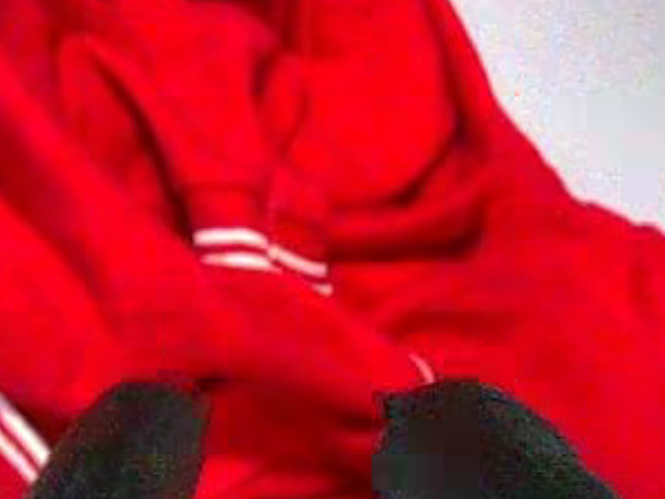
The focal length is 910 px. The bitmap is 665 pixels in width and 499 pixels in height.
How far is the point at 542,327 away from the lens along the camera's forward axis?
28.3cm

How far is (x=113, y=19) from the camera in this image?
9.87 inches

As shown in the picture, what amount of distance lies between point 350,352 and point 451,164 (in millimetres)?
130

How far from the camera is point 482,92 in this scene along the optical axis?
1.058 ft

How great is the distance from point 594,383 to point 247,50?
0.487ft

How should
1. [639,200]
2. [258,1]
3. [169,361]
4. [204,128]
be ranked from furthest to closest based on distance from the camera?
[639,200]
[258,1]
[204,128]
[169,361]

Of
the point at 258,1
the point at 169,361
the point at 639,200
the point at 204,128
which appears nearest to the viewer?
the point at 169,361

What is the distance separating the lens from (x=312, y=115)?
11.08 inches

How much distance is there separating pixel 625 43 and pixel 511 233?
0.873 feet

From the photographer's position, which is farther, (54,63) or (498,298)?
(498,298)

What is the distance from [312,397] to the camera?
0.591 ft

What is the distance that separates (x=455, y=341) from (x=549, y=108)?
0.19 meters

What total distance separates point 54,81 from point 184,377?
0.252 feet

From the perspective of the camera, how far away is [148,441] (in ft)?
0.27

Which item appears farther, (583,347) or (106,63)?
(583,347)

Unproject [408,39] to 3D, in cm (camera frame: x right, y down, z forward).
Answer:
(2.5, -7.2, 32.3)

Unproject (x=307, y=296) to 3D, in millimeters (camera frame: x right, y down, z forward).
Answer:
(-6, 10, 198)

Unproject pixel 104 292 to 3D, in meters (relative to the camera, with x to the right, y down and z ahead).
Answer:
(-0.045, 0.008, 0.171)

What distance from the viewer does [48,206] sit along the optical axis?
0.569 ft

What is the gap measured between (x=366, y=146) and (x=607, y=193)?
0.17 meters

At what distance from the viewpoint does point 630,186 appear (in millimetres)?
425

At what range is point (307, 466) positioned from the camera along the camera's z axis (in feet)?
0.61

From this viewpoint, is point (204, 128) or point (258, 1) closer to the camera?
point (204, 128)
